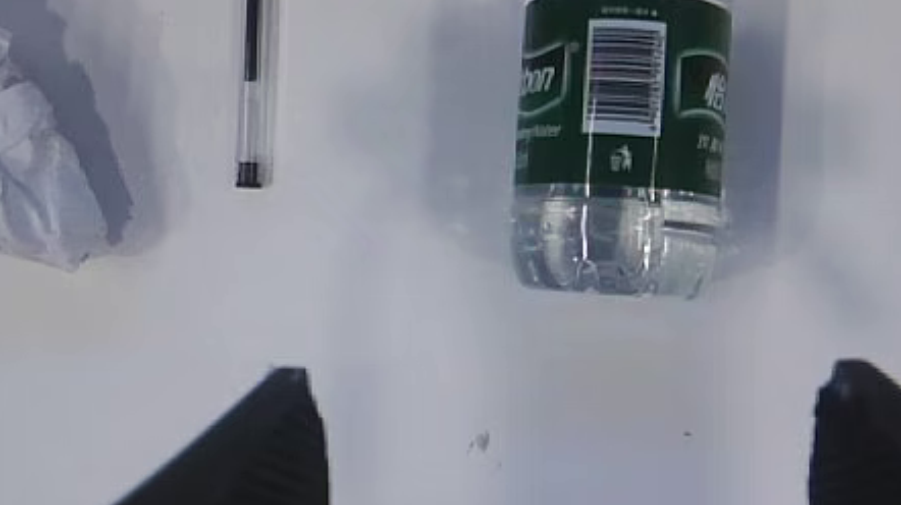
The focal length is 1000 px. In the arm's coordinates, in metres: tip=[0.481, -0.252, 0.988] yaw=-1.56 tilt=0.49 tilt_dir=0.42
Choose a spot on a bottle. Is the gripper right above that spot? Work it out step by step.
Bottle: pixel (618, 212)
Where the gripper would land: (665, 286)
Offset right in the picture ~ -0.011 m
Offset up in the picture ~ 0.020 m
Picture right, in the arm's axes = (cos(yaw), sin(yaw)) = (cos(-1.56), sin(-1.56)) = (0.011, -1.000)
Picture up, in the arm's axes = (-sin(yaw), cos(yaw)) = (1.000, 0.011)
Move = offset right * picture right + offset up * picture up = -0.011 * (0.011, -1.000) + 0.020 * (1.000, 0.011) = (0.020, 0.011) m
Goal = tip + move = (0.481, -0.252) + (0.020, 0.011) = (0.501, -0.241) m
Distance to move = sqrt(0.020**2 + 0.011**2) = 0.023 m
Lined up (within 0.02 m)? 0.023 >= 0.02, so no
